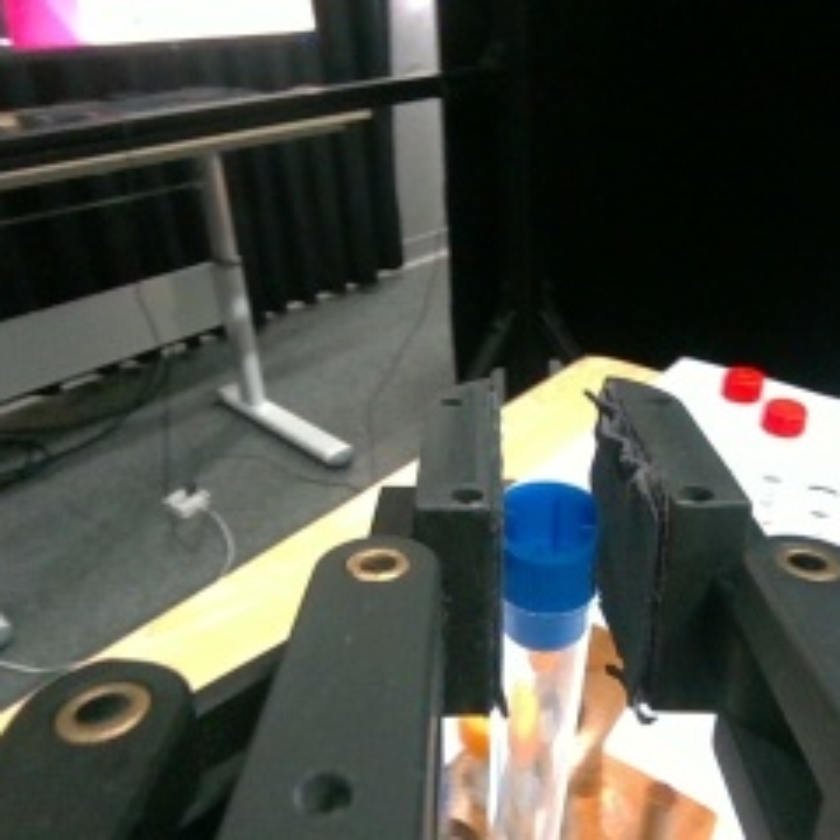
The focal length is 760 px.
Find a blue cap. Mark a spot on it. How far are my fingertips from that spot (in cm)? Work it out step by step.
Where the fingertips would meet: at (545, 465), depth ≈ 11.2 cm
Blue cap: at (551, 530), depth ≈ 8.9 cm
Forward = object depth − fingertip depth = 8.9 − 11.2 = -2.3 cm
Right of the fingertips ≈ -0.2 cm
Down from the fingertips ≈ 0.6 cm
Straight-line distance = √(forward² + right² + down²) = √((-2.3)² + (-0.2)² + 0.6²) = 2.4 cm
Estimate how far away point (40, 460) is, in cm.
174.4
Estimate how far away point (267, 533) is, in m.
1.500
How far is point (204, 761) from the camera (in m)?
0.063
